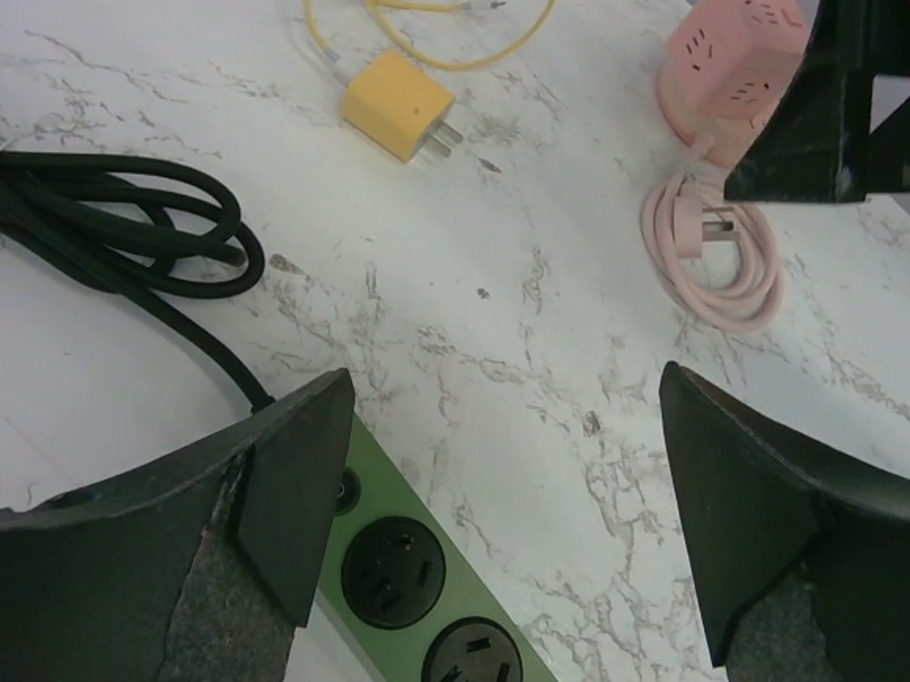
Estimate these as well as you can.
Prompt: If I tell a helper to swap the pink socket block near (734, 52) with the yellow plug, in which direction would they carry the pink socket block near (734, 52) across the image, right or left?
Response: left

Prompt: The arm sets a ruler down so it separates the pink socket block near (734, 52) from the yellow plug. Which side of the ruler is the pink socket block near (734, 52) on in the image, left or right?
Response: right

